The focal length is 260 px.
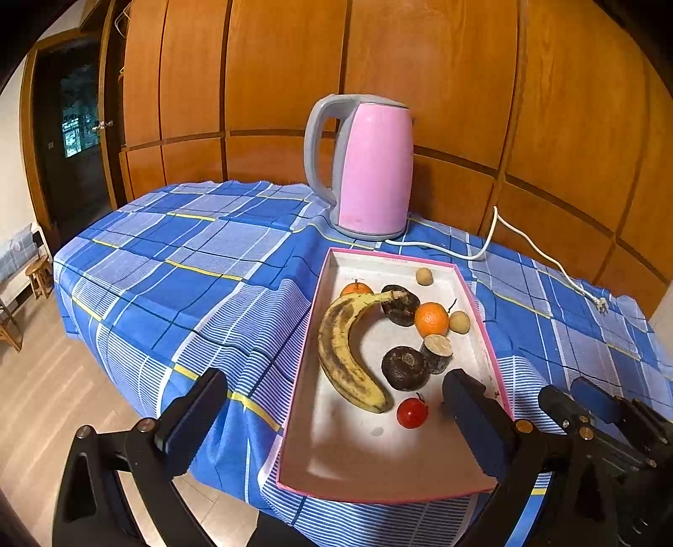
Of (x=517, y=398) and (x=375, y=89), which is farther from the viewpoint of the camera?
(x=375, y=89)

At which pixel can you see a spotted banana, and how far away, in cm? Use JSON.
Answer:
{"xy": [341, 354], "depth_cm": 21.8}

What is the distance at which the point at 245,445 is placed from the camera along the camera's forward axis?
17.3 centimetres

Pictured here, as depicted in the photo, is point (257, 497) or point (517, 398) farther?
point (517, 398)

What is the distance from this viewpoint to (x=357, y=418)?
0.200m

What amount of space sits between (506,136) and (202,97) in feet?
2.827

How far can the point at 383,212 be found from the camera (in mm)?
412

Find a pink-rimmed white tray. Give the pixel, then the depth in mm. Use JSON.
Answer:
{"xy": [421, 463], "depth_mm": 168}

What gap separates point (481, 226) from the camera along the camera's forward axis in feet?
1.728

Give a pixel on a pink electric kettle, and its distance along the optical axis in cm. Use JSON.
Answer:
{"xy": [370, 168], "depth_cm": 36.7}

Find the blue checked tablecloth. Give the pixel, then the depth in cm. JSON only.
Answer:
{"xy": [189, 260], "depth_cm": 37.4}

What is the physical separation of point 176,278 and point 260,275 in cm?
13.3

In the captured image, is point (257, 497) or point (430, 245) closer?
point (257, 497)

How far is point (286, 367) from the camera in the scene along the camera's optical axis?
23.1 centimetres

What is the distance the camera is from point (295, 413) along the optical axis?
0.185 metres

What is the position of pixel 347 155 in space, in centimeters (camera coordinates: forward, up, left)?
(36.6, 21.7, -2.0)

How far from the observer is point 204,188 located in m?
0.668

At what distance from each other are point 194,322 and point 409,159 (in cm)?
40.2

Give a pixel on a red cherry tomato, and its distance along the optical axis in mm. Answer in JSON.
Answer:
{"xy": [412, 412], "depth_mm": 184}

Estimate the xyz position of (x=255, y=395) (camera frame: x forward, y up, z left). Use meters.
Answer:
(0.188, -0.081, 0.063)

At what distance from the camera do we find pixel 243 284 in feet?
1.098

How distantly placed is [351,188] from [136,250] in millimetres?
424
